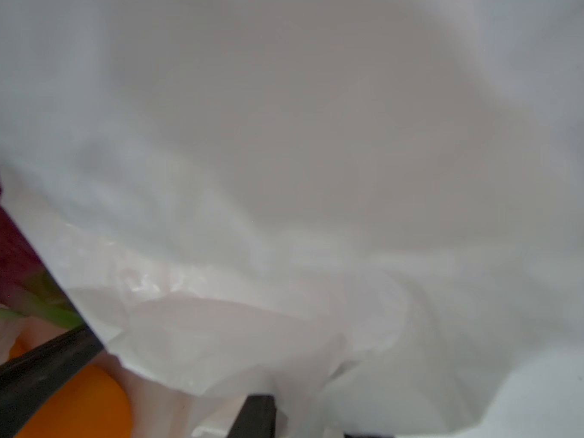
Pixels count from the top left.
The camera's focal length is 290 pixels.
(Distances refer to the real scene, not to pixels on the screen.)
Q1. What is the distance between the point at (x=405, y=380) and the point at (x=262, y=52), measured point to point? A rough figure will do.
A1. About 17 cm

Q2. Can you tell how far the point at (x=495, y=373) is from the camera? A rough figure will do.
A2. About 12 cm

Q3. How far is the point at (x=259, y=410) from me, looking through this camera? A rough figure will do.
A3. About 7 cm

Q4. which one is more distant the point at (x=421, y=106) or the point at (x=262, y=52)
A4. The point at (x=262, y=52)

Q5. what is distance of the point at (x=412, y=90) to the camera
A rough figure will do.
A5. About 13 cm

